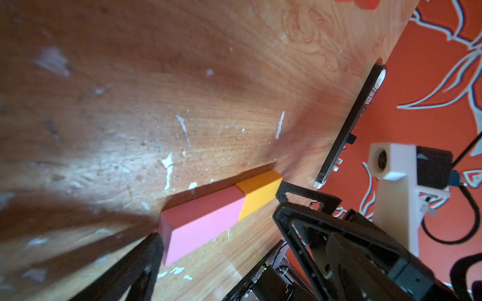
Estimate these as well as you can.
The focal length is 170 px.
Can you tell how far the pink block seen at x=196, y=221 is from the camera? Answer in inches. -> 3.9 inches or so.
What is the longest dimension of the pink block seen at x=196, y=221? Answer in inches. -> 2.4 inches, roughly.
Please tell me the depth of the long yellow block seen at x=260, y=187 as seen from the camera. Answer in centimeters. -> The long yellow block seen at x=260, y=187 sits about 14.8 centimeters away.
